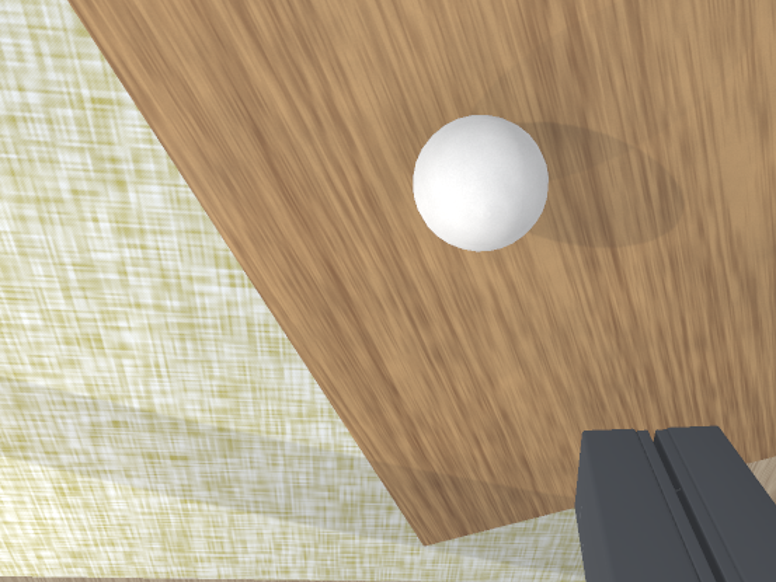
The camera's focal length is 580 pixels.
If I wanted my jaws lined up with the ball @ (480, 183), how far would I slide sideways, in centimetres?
left: 1.3 centimetres
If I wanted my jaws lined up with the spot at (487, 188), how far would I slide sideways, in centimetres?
left: 1.0 centimetres
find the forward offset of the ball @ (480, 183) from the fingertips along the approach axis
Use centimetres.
17.8 centimetres
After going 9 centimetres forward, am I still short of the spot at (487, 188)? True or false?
true
